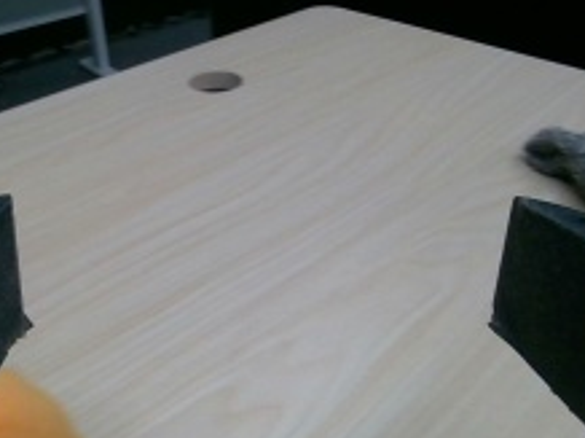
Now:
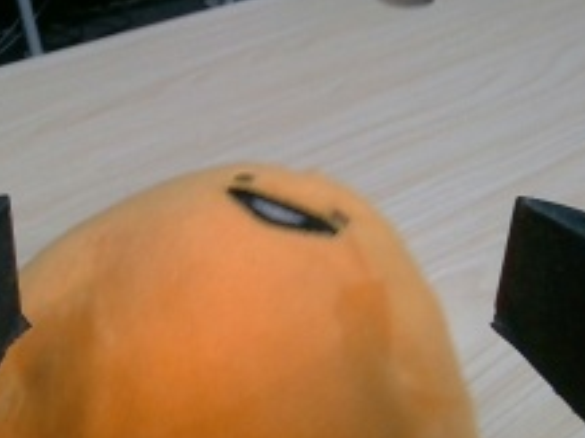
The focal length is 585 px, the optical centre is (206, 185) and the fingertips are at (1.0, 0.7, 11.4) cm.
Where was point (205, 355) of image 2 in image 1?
out of view
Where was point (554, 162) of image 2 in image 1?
[323, 255]
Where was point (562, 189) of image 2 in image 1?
[327, 284]
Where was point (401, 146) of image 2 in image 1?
[185, 249]
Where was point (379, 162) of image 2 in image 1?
[162, 270]
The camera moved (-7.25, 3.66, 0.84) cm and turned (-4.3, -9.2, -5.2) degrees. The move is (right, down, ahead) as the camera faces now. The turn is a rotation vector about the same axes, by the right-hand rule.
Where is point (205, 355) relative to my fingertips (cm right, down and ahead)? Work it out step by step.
In image 1: out of view, so can't triangulate
Depth by eye ≈ 9.3 cm
Right of the camera = (x - centre x) × depth / focal length = (205 - 206) × 9.3 / 585 = 0.0 cm
Down from the camera = (y - centre y) × depth / focal length = (355 - 185) × 9.3 / 585 = 2.7 cm
From the fingertips = (right, down, depth) - fingertips = (0.0, 2.7, 9.3) - (1.0, 0.7, 11.4) = (-1.0, 2.0, -2.1) cm
Is that point where the fingertips would close? maybe
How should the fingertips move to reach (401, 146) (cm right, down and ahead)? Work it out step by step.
In image 1: (185, 249)
Lens distortion: small
Without the rotation = (185, 249) rotated by (4.3, 9.2, 5.2) degrees = (275, 207)
Shift in x = 275 - 401 = -126 px
Pixels from centre = 275 - 206 = 69 px
Depth = (focal length × move right - pixels from centre × move ahead) / shift = (585 × (-7.25) - 69 × 0.84) / (-126) = (-4241.25 - 57.96) / (-126) = -4299.21 / (-126) = 34.1 cm
Right of the camera = (x - centre x) × depth / focal length = (401 - 206) × 34.1 / 585 = 11.4 cm
Down from the camera = (y - centre y) × depth / focal length = (146 - 185) × 34.1 / 585 = -2.3 cm
From the fingertips = (right, down, depth) - fingertips = (11.4, -2.3, 34.1) - (1.0, 0.7, 11.4) = (10.4, -3.0, 22.7) cm
Is that point where the fingertips would close? no
